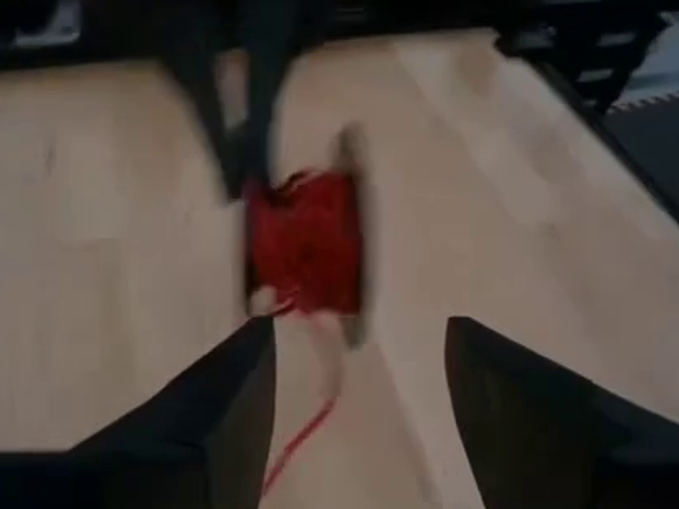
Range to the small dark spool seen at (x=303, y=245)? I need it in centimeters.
Approx. 14.0 centimeters.
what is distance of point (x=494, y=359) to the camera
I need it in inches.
Approx. 3.3 inches.
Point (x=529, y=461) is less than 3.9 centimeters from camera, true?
Nope.
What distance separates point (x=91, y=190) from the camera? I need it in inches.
Approx. 13.3 inches.
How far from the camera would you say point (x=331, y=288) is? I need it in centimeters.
Approx. 14.4 centimeters.
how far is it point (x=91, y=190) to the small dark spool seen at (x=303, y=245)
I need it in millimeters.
Approx. 253 millimeters.
